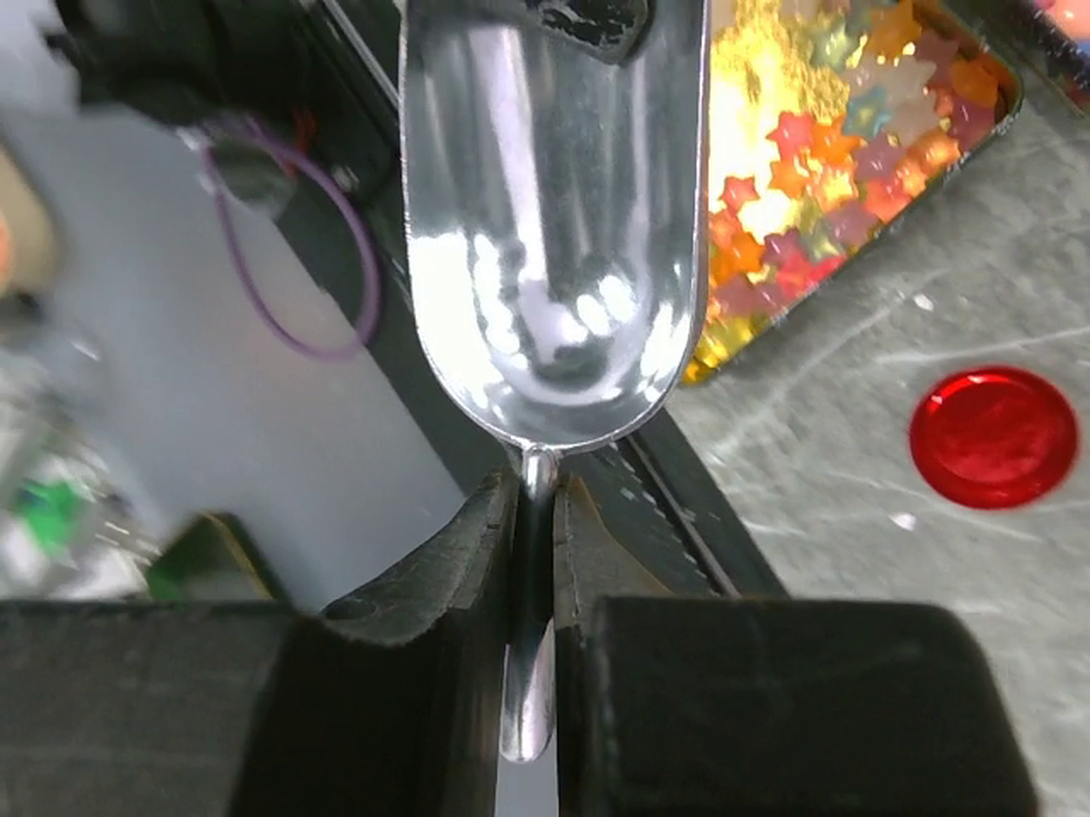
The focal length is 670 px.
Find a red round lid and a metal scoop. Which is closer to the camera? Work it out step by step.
Red round lid: pixel (993, 434), depth ≈ 29.6 cm
Metal scoop: pixel (554, 171), depth ≈ 12.8 cm
Depths: 12.8 < 29.6
Closer to the camera: metal scoop
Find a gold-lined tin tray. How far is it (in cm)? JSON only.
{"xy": [849, 102], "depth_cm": 28.3}
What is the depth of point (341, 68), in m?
0.408
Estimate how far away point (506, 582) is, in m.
0.115
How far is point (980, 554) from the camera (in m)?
0.314
